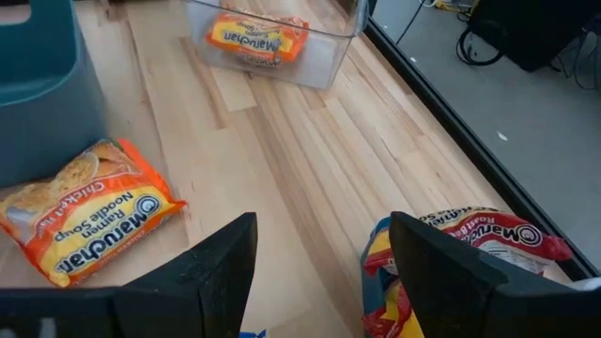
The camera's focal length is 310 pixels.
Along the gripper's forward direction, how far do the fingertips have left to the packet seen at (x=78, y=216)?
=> 0.141 m
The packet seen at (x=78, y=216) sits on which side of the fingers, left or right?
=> left
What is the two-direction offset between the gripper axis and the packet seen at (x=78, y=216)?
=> 0.207 m to the left / 0.077 m down
